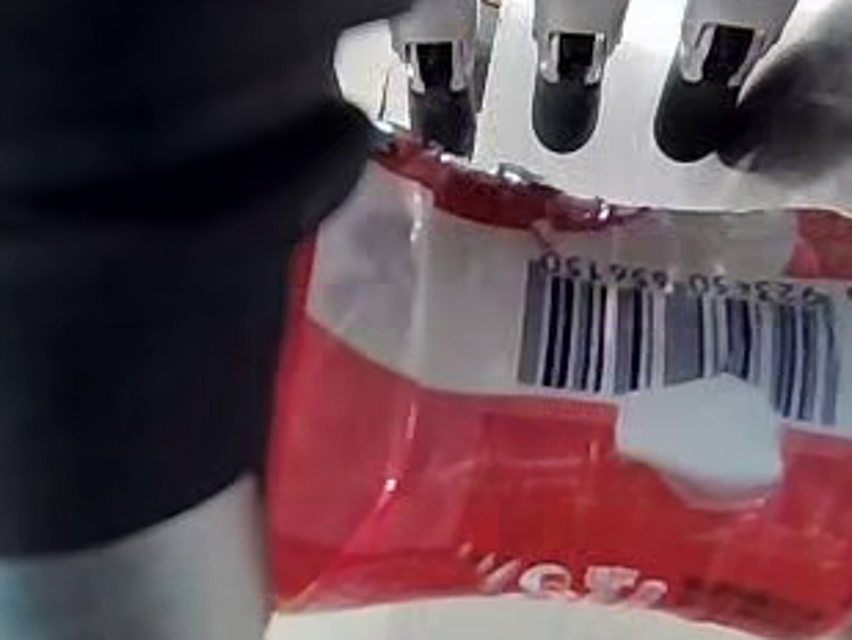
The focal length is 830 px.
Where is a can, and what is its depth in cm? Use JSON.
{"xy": [550, 395], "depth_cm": 9.6}
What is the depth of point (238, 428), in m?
0.065
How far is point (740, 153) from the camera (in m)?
0.175
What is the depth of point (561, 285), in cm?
10.0
